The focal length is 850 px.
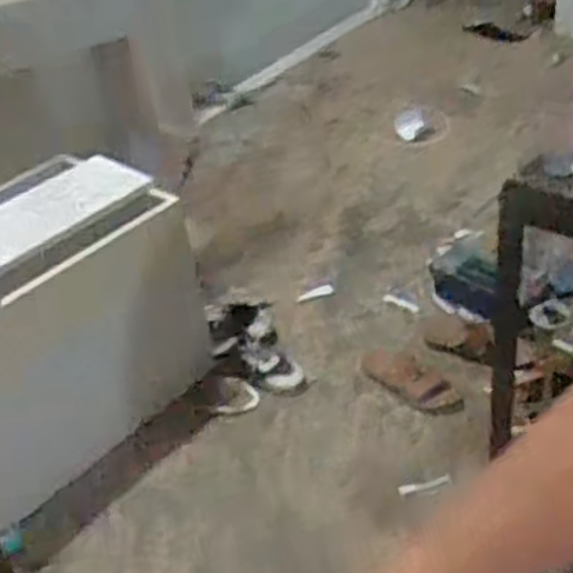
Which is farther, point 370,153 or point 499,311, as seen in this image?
point 370,153

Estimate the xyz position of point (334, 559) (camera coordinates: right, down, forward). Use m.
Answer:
(0.093, 0.523, 1.613)

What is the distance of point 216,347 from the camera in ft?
6.800

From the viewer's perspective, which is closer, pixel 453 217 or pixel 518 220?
pixel 518 220

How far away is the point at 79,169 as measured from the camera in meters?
1.902

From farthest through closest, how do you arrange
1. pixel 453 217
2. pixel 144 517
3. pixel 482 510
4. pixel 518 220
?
1. pixel 453 217
2. pixel 144 517
3. pixel 518 220
4. pixel 482 510

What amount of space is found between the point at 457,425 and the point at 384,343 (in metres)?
0.343

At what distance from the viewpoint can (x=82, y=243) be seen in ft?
5.819

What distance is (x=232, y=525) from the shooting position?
1631 mm

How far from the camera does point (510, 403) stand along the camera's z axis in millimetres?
1745

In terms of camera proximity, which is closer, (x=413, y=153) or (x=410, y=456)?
(x=410, y=456)

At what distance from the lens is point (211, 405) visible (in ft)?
6.417

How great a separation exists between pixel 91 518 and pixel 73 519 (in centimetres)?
3.6

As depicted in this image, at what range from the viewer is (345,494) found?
5.608 feet

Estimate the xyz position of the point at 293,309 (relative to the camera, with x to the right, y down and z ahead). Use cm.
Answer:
(1.9, 6.3, 223.6)

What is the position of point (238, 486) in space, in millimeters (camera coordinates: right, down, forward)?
(-97, 406, 1715)

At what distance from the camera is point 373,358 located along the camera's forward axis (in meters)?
2.063

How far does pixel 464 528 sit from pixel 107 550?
4.579ft

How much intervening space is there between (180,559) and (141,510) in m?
0.151

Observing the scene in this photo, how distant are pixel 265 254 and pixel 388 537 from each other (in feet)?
3.299

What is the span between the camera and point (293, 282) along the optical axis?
2.326 meters

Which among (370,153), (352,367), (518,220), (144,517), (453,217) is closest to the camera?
(518,220)

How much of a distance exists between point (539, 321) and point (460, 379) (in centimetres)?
22.5
